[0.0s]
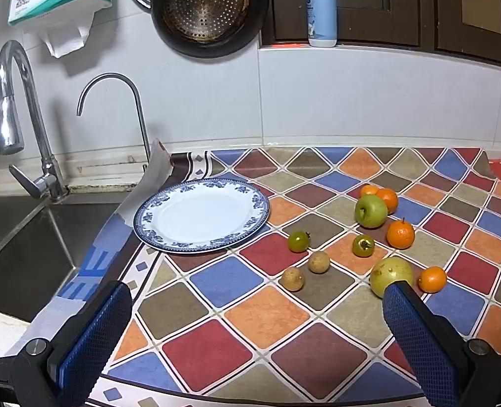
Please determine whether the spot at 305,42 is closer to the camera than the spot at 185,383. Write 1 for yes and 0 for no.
0
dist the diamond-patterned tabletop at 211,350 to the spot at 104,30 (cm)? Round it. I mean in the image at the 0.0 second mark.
64
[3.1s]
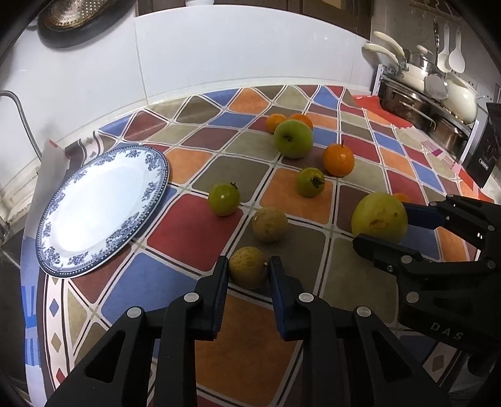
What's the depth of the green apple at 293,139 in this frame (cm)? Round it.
21
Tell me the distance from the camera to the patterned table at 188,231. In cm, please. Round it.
16
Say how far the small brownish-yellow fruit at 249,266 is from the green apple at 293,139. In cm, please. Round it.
16
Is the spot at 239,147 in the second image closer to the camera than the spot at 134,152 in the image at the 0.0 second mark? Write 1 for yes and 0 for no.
1
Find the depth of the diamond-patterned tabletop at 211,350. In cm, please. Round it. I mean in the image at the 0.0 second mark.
27
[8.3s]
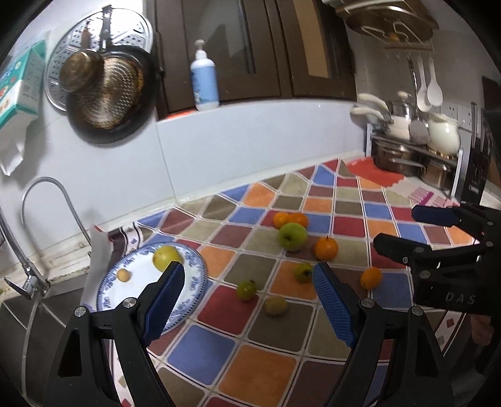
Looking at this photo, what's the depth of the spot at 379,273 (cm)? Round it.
22
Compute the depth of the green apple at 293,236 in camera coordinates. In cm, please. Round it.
30
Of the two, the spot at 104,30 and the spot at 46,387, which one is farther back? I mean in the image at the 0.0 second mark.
spot at 104,30
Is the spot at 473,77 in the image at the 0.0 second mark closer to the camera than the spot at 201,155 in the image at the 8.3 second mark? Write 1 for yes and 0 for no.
0
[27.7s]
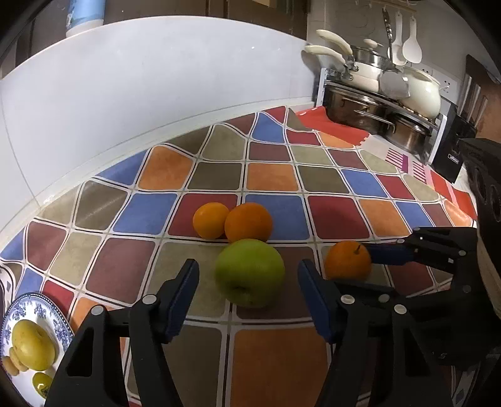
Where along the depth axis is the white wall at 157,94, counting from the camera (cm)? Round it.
22
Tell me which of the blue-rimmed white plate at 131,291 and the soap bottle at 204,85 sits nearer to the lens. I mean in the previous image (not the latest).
blue-rimmed white plate
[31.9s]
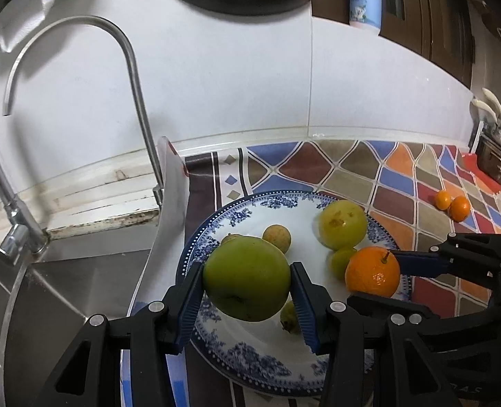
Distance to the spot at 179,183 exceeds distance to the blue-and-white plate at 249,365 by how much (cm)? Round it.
14
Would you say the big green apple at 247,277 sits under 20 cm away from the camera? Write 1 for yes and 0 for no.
1
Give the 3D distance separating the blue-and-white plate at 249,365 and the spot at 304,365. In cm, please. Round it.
4
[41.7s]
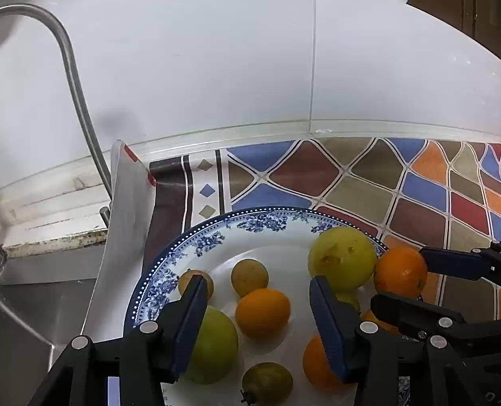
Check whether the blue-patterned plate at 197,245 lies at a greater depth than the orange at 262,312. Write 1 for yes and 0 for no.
1
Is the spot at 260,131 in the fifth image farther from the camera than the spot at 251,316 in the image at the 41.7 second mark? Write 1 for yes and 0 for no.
1
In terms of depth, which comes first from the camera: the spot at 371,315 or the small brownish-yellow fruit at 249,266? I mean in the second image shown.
spot at 371,315
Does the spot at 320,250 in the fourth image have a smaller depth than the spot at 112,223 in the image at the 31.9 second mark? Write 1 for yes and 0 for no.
1
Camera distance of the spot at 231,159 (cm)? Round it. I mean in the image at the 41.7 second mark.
27
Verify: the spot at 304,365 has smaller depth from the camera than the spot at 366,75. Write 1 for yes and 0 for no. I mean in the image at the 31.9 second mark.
1
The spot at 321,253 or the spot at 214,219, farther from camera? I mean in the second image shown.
spot at 214,219
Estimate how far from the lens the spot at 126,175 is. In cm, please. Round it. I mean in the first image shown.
67
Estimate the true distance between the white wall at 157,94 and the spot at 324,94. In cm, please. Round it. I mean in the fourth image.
50
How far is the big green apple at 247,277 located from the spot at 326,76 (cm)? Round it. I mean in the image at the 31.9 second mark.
31
